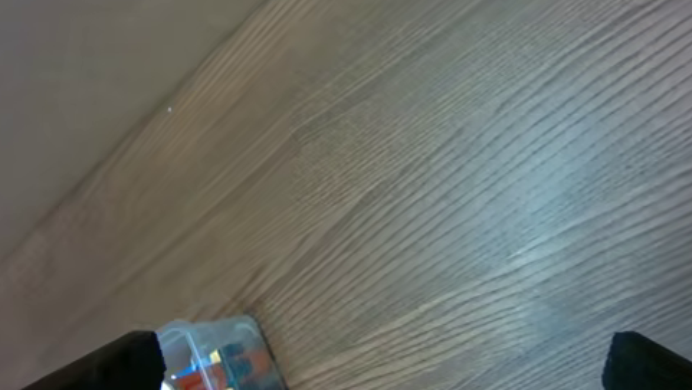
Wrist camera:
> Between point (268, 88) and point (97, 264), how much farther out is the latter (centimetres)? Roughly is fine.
14 centimeters.
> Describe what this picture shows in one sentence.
A close view of a wood-grain surface, with a clear plastic container holding colourful items at the bottom left and dark gripper tips at the lower edges.
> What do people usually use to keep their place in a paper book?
A bookmark
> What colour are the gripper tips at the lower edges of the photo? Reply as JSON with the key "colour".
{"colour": "black"}
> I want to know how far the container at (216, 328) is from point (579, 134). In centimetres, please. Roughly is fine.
Estimated: 38 centimeters.
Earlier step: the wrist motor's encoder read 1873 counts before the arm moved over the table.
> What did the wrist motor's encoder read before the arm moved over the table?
1873 counts
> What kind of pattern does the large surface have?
Streaky wood grain
